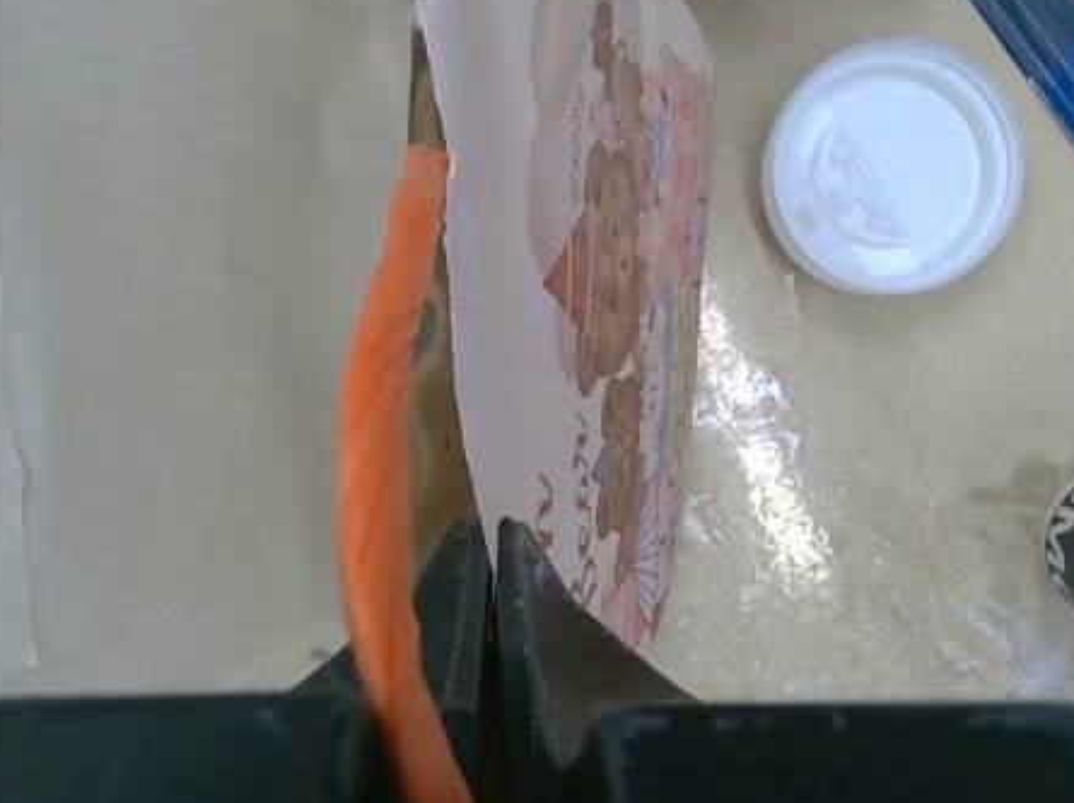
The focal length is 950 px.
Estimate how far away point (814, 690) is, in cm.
39.8
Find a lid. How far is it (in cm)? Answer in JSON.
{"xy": [896, 157], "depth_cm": 35.5}
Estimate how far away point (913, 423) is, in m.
0.38
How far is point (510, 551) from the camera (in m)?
0.12
